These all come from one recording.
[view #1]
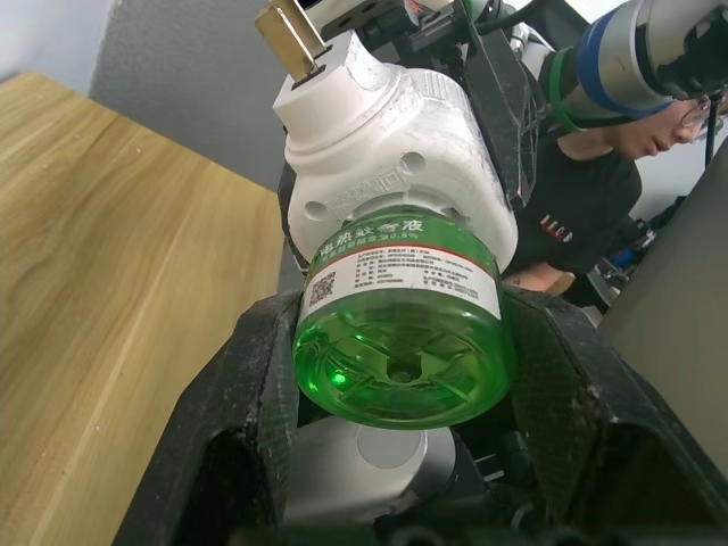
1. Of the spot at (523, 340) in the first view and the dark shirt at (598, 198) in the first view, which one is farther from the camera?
The dark shirt at (598, 198) in the first view.
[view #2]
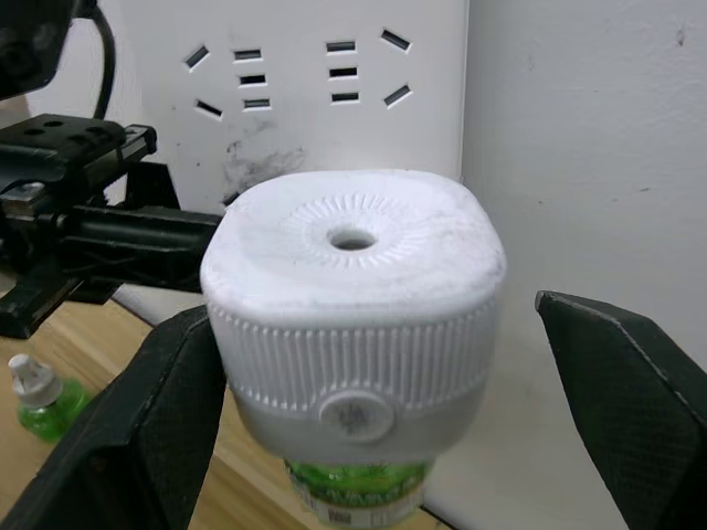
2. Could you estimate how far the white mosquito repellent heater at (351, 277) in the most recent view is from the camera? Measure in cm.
Approx. 7.1 centimeters.
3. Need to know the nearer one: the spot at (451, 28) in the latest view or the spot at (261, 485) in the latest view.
The spot at (451, 28) in the latest view.
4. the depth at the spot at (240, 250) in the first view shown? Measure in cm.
Approx. 43.2 centimeters.
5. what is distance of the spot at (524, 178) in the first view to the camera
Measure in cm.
Approx. 11.1 centimeters.
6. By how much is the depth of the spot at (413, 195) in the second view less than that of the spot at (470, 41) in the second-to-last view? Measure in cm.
3.4 centimeters.
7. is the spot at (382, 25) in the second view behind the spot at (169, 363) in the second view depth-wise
Yes.
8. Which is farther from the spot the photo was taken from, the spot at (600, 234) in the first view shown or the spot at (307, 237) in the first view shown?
The spot at (600, 234) in the first view shown.
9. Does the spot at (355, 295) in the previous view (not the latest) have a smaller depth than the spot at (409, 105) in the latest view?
Yes.
